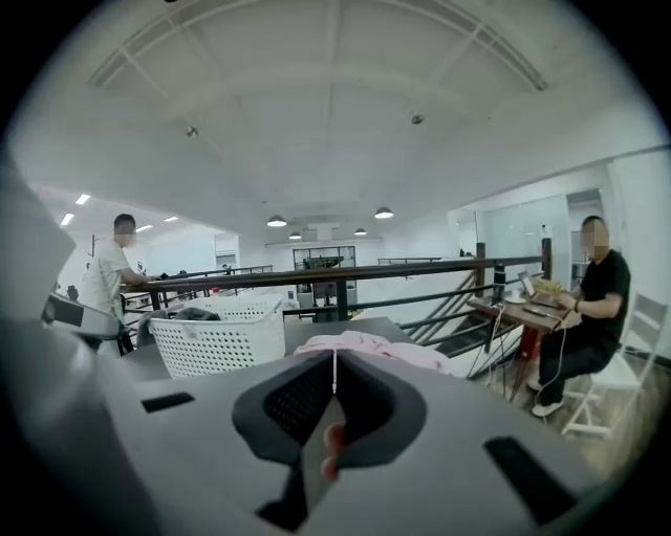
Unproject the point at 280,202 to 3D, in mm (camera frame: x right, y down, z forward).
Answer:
(-1884, -2313, 4911)

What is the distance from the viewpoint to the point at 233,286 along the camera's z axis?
2.727 ft

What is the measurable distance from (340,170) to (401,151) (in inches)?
62.25

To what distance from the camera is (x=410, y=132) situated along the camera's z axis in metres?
2.393

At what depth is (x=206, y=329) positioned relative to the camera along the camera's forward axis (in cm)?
26.5

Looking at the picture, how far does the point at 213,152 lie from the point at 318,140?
2.214 meters

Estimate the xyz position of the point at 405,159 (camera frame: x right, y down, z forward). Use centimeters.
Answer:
(166.9, -272.9, 321.9)

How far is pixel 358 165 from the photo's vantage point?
3576 mm

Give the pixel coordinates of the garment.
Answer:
(367, 343)

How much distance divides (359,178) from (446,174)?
226.5 centimetres

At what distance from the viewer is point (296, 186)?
4246mm

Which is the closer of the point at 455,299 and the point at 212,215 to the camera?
the point at 455,299

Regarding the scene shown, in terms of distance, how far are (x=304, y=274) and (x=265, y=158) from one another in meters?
3.612

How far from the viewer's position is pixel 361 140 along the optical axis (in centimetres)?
276.0

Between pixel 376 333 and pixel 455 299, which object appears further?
pixel 455 299

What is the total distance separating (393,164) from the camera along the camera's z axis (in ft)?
11.335

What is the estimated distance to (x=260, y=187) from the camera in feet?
12.982

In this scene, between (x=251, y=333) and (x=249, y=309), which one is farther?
(x=249, y=309)
